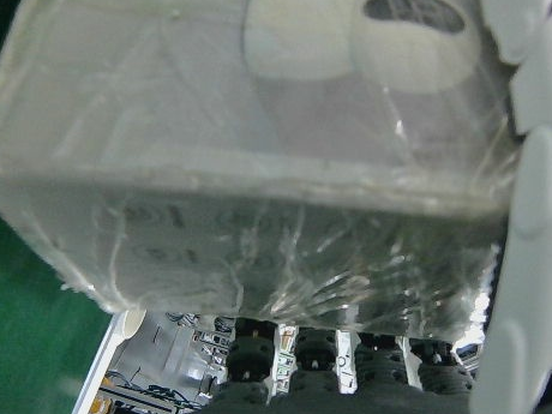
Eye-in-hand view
Query: Depth estimate for pixel column 111, row 39, please. Measure in inches. Tell me briefly.
Result: Looks like 3.5 inches.
Query: How far do you reckon pixel column 124, row 162 is from the box at column 257, row 163? Measure in inches. Tell me briefly.
Result: About 0.7 inches.
Query: Pixel column 490, row 73 or pixel column 412, row 342: which one is farther away from the camera? Answer in a sentence.
Result: It would be pixel column 412, row 342.
Query: Checking: how far is the box at column 257, row 163 from my camera right now? Measure in inches. Tell me briefly.
Result: 3.2 inches, roughly.
Query: Estimate, in the real 3D scene, the distance from pixel column 111, row 39 to pixel column 515, row 125. Measure in inches. Answer in a sentence.
Result: I get 2.5 inches.
Query: Camera distance of pixel column 295, row 166? Measure in inches. Tell me briefly.
Result: Maybe 3.2 inches.
Query: how far away is pixel column 438, row 143 from the camera in this shot
Measure in inches. Answer in a sentence.
Result: It's 3.3 inches away.
Query: I'd like the distance from the camera to pixel column 515, row 125. Measure in inches. Tell me briefly.
Result: 3.3 inches or so.
